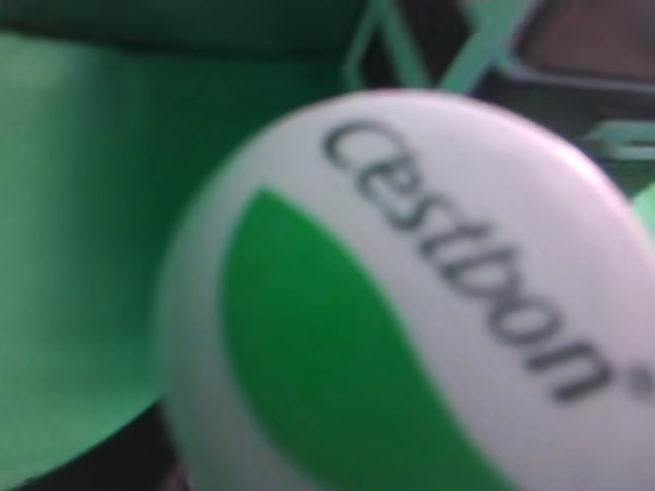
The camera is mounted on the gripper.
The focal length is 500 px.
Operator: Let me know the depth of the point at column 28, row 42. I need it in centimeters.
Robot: The point at column 28, row 42 sits about 41.6 centimeters away.
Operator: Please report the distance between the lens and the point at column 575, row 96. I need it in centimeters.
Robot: Maybe 38.4 centimeters.
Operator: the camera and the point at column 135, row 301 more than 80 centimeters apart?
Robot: No
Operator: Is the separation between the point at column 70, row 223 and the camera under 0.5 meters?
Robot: Yes
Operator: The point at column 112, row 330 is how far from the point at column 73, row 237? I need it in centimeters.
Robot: About 7.4 centimeters, straight-line.
